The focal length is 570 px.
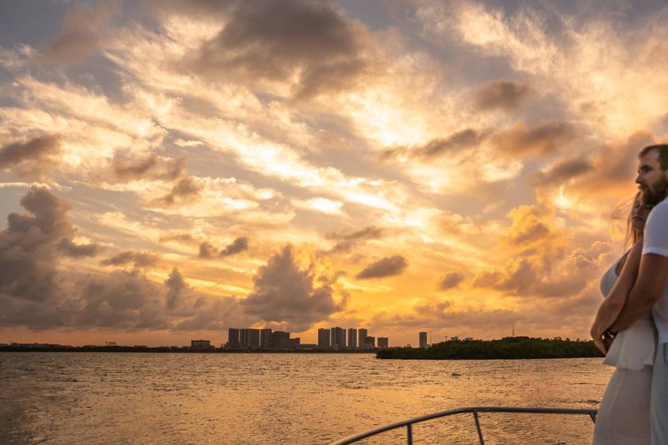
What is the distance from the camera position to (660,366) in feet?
7.17

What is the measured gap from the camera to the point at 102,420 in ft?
175

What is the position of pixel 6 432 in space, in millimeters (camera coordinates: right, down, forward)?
(-26361, 16892, 45688)

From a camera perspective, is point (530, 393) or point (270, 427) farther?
point (530, 393)

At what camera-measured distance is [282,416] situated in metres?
54.1

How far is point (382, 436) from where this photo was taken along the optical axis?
134 ft

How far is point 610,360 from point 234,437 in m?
42.9

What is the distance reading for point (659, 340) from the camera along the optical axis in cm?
225

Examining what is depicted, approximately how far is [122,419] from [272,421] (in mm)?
15035

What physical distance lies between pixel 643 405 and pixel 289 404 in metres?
66.1

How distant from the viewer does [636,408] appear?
2250 mm

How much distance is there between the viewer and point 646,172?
96.9 inches

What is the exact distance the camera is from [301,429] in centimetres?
4547

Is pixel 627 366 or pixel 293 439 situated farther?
pixel 293 439

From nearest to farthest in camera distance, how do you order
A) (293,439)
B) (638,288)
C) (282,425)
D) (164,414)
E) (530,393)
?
1. (638,288)
2. (293,439)
3. (282,425)
4. (164,414)
5. (530,393)

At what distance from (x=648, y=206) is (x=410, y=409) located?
6104 centimetres

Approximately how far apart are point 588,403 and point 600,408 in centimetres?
6708

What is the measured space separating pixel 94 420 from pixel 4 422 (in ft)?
25.4

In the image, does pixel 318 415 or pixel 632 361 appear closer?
pixel 632 361

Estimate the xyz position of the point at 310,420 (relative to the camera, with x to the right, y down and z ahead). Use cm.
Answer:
(-211, 1791, 5134)

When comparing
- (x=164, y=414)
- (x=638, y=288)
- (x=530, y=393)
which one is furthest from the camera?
(x=530, y=393)

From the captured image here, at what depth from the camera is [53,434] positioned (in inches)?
1735

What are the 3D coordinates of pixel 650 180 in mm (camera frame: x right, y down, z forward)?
(1365, -181, 2443)
